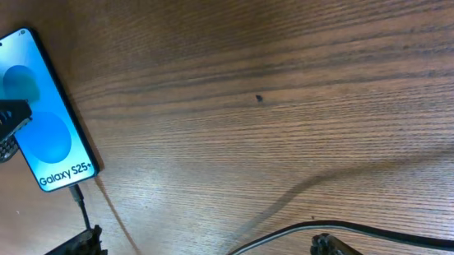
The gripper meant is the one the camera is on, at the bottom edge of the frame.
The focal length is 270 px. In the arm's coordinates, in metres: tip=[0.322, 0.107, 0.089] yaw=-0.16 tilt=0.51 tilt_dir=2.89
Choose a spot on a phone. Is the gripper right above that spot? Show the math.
Phone: at (11, 61)
Spot straight below the gripper: (282, 151)
Error right in the picture ≈ -0.273 m
Error up in the picture ≈ 0.048 m
Picture right, in the arm's axes = (cos(yaw), sin(yaw)) = (cos(-0.16), sin(-0.16)) = (0.987, -0.159)
Picture up, in the arm's axes = (-sin(yaw), cos(yaw)) = (0.159, 0.987)
Move = error right × picture right + error up × picture up = -0.273 × (0.987, -0.159) + 0.048 × (0.159, 0.987) = (-0.262, 0.091) m
New position = tip + move = (0.322, 0.107) + (-0.262, 0.091) = (0.060, 0.198) m
Distance to move = √((-0.262)² + 0.091²) = 0.277 m
Lined up (within 0.02 m)? 0.277 ≥ 0.02, so no
